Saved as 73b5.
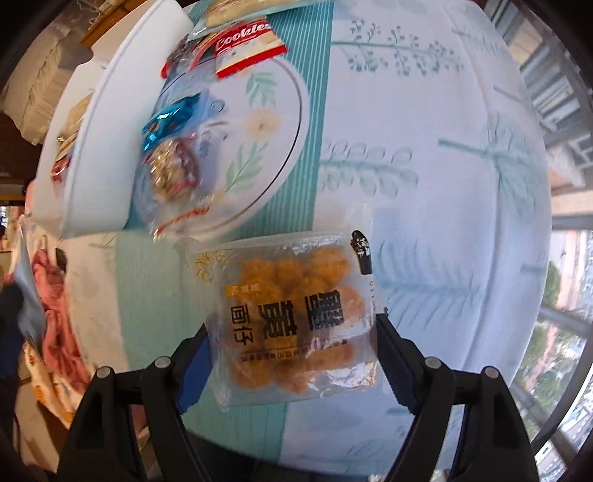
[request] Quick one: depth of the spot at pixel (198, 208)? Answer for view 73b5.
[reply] ~18.6 centimetres.
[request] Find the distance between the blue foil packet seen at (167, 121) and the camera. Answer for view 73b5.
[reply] ~17.7 centimetres.
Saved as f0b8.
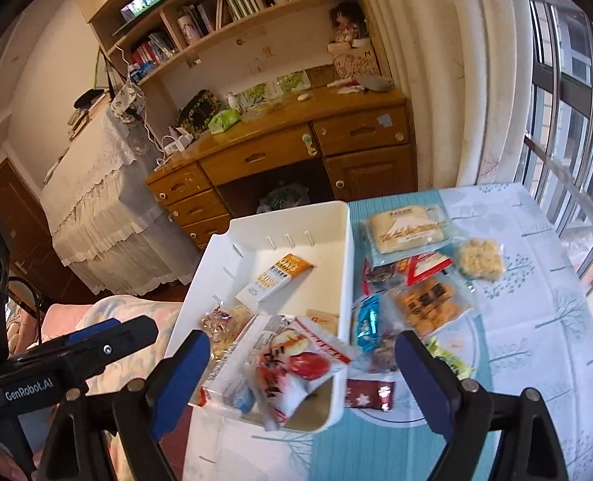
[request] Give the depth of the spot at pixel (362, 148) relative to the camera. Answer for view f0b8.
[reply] ~85.8 centimetres.
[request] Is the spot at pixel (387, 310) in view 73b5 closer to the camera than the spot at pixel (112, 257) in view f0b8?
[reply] Yes.
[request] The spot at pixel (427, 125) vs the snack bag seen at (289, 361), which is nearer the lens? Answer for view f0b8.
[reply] The snack bag seen at (289, 361).
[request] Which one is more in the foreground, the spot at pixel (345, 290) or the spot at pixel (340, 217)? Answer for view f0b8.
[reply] The spot at pixel (345, 290).
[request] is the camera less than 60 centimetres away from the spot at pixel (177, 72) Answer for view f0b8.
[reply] No.
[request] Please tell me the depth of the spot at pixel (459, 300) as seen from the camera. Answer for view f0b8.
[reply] ~25.9 centimetres.
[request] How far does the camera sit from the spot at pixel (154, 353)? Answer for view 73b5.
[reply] ~21.7 centimetres.
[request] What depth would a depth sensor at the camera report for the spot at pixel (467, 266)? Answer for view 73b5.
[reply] ~14.2 centimetres.
